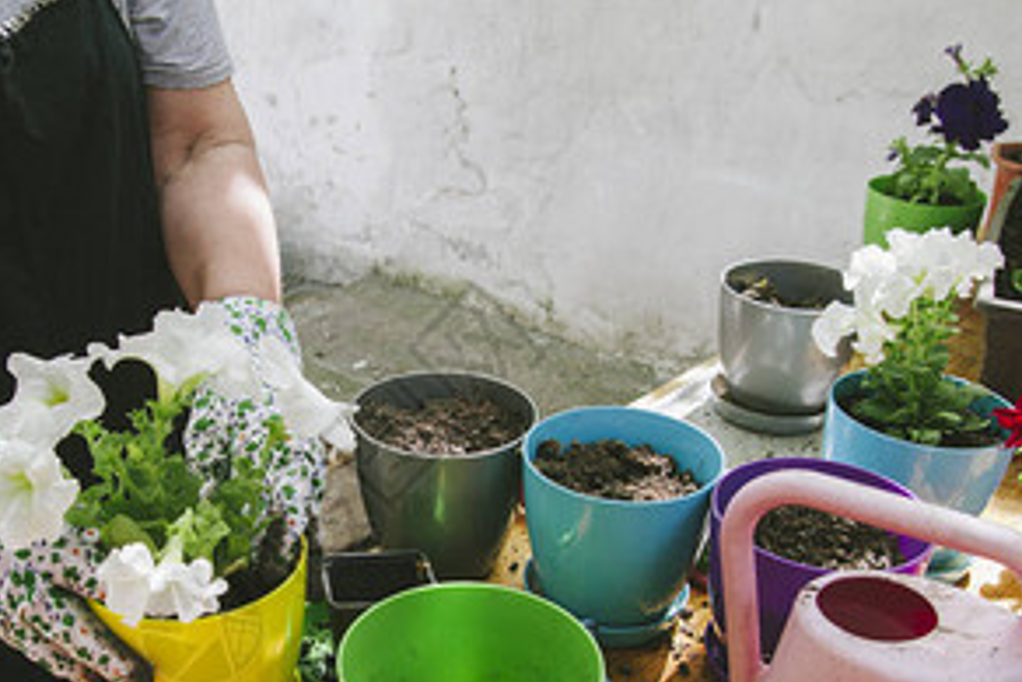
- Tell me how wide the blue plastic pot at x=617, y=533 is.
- Around 5.9 inches
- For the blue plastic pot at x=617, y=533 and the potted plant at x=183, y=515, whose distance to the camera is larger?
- The blue plastic pot
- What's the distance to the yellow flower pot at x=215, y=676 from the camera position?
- Around 29.0 inches
